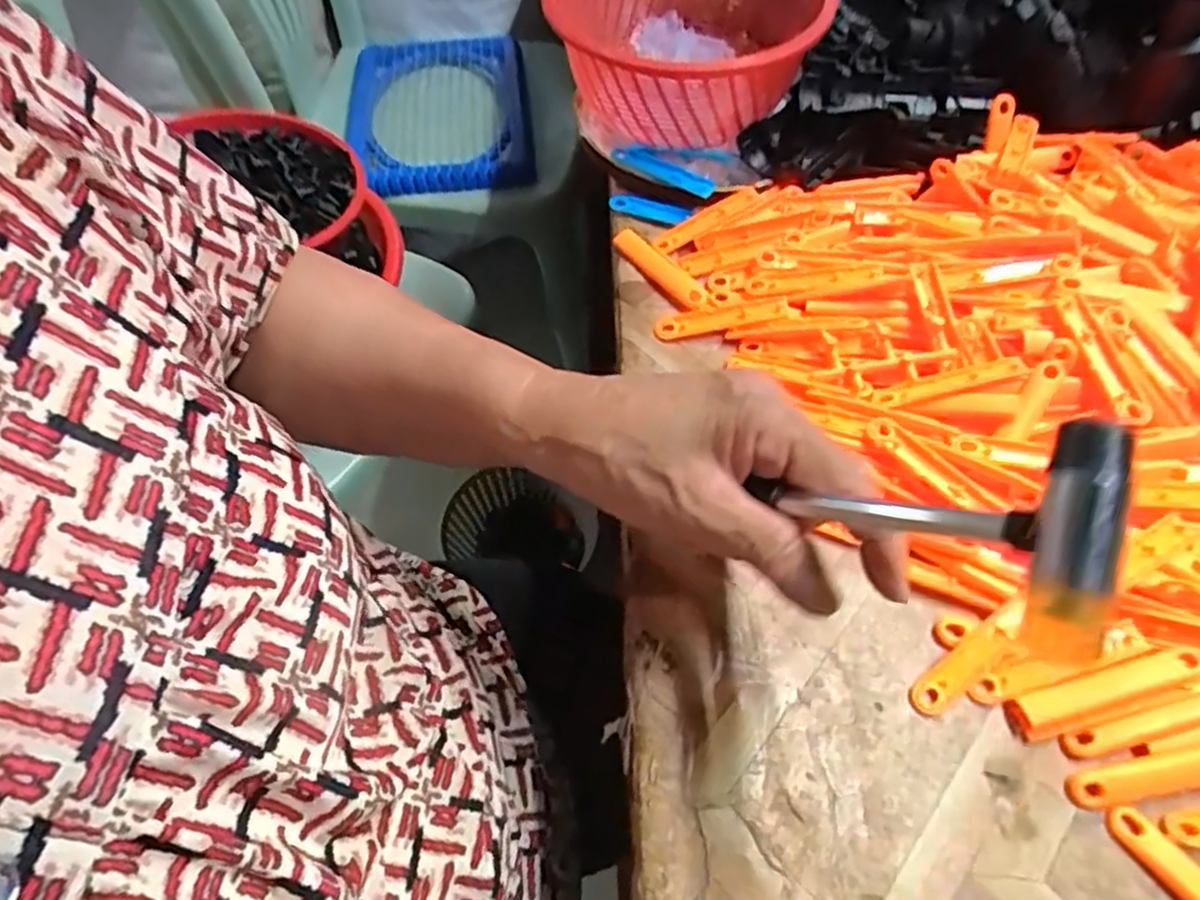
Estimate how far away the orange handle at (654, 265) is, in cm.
43.1
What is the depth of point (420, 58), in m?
0.95
